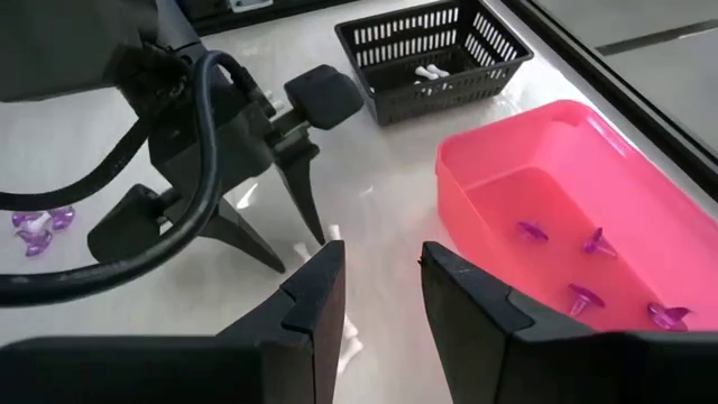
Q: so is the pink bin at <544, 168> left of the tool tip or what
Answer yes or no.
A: No.
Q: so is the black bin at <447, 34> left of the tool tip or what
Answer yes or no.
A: No.
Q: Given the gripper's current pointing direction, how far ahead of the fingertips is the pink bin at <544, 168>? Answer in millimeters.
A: About 204 mm along the axis.
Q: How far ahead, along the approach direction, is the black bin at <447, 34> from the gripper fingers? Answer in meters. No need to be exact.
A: 0.33 m along the approach axis.
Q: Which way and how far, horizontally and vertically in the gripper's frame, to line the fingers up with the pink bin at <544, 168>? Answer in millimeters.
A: You'd move 148 mm right and 28 mm down.
